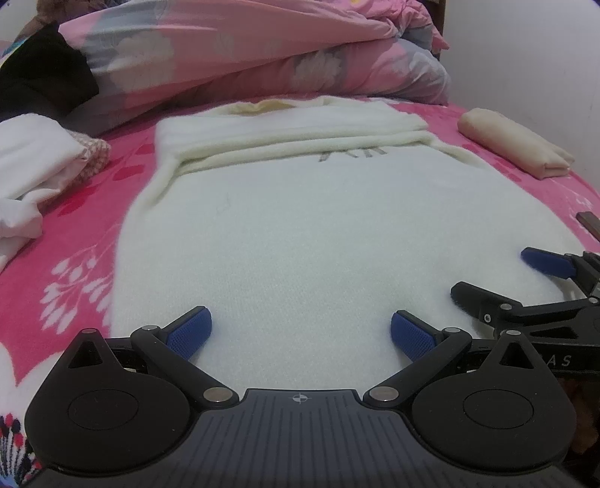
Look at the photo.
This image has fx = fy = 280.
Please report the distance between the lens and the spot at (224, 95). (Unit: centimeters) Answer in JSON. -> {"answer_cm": 54.6}
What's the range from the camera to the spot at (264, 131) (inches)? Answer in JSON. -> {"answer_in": 13.1}
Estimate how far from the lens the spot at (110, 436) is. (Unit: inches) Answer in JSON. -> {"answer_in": 1.5}
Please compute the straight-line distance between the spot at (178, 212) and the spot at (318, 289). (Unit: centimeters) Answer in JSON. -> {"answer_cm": 14.2}
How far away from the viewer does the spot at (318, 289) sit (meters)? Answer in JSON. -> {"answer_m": 0.164}
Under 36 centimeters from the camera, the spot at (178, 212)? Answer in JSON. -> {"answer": true}
